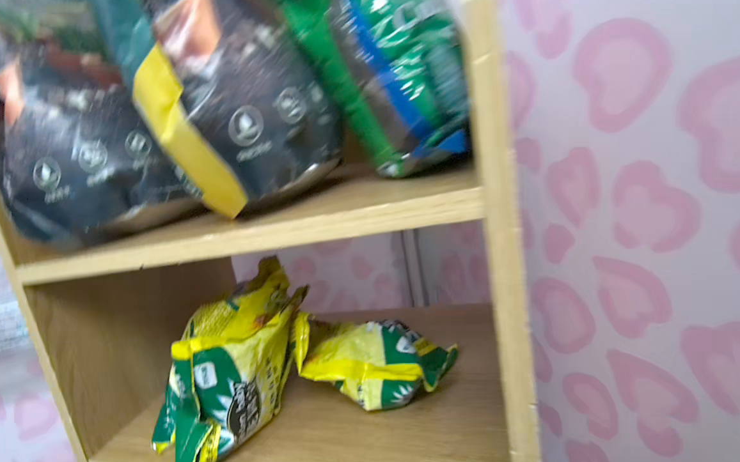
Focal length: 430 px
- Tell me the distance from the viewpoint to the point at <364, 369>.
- 304 mm.
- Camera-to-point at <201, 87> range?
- 197 mm.
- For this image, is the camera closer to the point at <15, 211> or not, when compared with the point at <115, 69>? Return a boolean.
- True
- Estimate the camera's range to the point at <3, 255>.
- 257 mm.
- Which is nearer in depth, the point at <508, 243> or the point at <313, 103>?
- The point at <508, 243>.
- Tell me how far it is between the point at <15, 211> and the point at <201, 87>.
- 155 mm.
